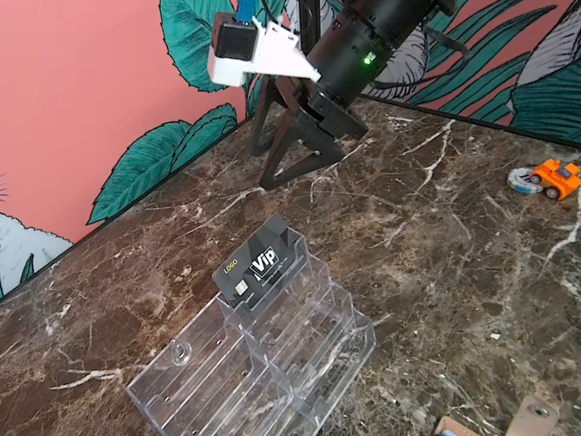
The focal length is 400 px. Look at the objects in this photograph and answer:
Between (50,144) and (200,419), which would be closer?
(200,419)

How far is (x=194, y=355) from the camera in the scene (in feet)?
1.07

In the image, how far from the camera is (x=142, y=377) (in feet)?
0.96

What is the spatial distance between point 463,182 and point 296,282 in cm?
30.1

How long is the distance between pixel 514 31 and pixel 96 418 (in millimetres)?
721

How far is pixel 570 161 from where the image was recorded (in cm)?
58.7

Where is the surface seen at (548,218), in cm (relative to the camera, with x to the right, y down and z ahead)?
(28.4, 0.1, 52.0)

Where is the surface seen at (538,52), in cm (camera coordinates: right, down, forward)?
(33.9, -21.8, 64.8)

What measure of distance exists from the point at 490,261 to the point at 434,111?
1.044 ft

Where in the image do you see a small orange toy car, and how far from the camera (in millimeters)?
[556,177], 529 millimeters

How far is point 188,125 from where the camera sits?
2.272 feet

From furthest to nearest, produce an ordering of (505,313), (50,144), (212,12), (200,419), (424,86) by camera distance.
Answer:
(424,86) > (212,12) > (50,144) > (505,313) > (200,419)

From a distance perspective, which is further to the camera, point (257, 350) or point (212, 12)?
point (212, 12)

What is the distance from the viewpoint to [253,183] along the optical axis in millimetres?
616

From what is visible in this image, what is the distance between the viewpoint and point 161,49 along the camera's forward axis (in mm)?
604

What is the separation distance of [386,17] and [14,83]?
425mm

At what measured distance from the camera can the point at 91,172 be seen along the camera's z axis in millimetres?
570

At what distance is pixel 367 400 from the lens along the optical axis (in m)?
0.38
